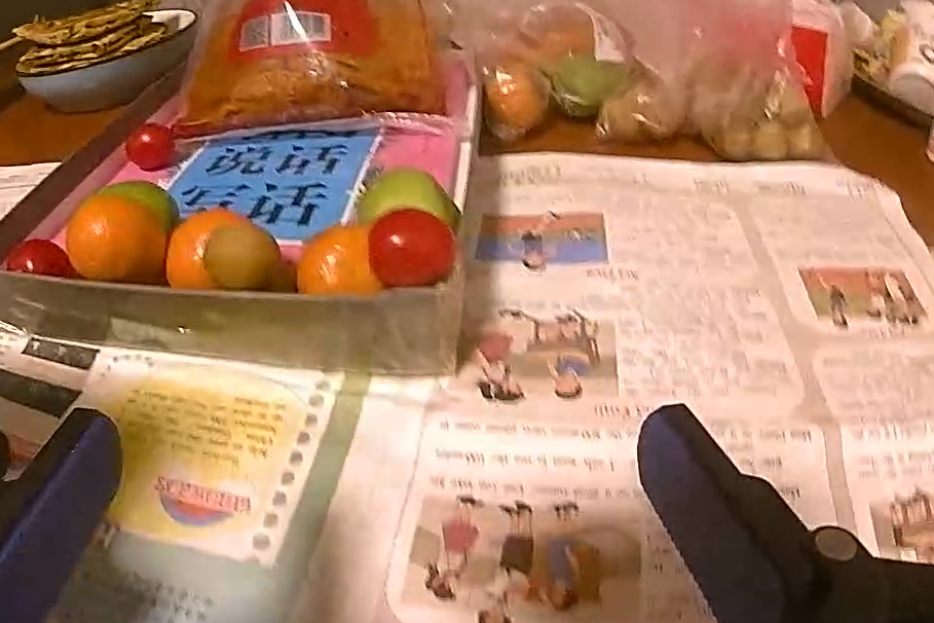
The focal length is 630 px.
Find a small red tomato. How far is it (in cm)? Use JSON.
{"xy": [410, 246], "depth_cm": 19.9}
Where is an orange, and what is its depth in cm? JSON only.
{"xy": [113, 236], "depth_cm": 22.2}
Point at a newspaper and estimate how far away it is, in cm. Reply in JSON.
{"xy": [347, 608], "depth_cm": 15.3}
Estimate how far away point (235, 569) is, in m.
0.165
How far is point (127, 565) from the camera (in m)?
0.165
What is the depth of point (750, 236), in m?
0.275
